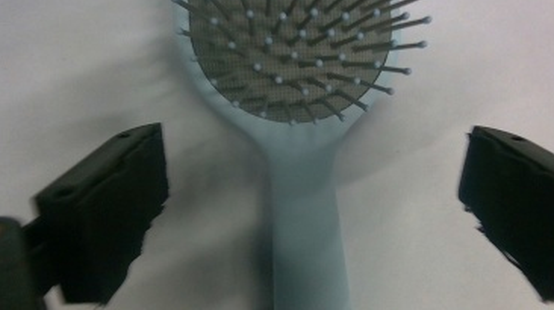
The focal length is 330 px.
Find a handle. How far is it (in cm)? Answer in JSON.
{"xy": [311, 275], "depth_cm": 10.2}
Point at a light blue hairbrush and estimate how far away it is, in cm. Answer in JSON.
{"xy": [291, 20], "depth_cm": 8.9}
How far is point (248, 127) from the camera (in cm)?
9.4
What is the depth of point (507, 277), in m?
0.13
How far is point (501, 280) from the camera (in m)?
0.13
